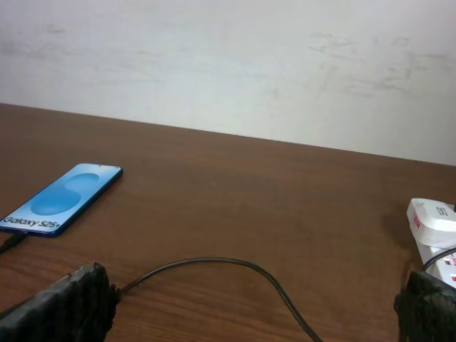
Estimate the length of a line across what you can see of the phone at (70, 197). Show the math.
True span ≈ 15.3 cm
Opposite edges: (22, 233), (113, 166)
Apparent span = √((113 − 22)² + (233 − 166)²) = 113 px
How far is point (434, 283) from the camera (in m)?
0.080
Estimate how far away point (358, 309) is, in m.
0.293
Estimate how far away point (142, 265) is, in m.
0.321
